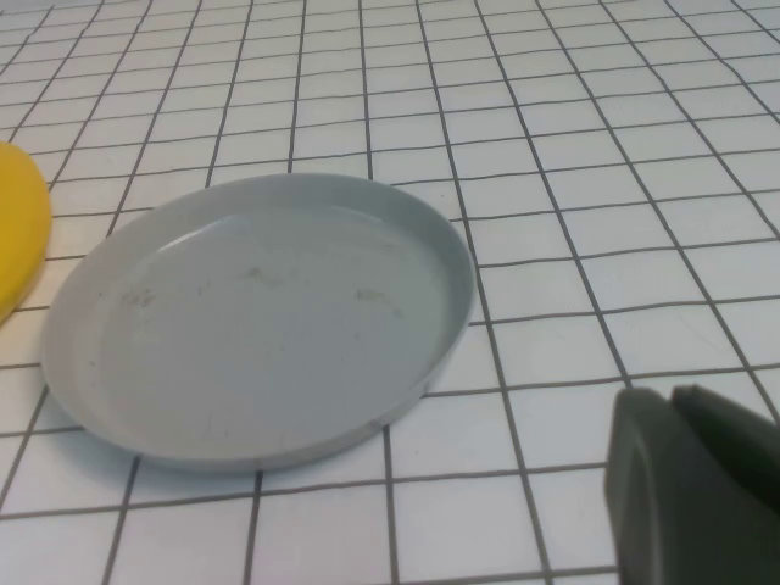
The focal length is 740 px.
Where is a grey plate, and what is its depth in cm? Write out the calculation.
Position in the image: (269, 317)
Opposite edges: (46, 321), (467, 321)
Span in pixels = 467 - 46 = 421 px
Actual span ≈ 18.2 cm
Depth = focal length × actual span / span in pixels = 740 × 18.2 / 421 = 32.0 cm
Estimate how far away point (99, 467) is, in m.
0.286
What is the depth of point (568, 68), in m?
0.502
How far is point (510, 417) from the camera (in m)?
0.283
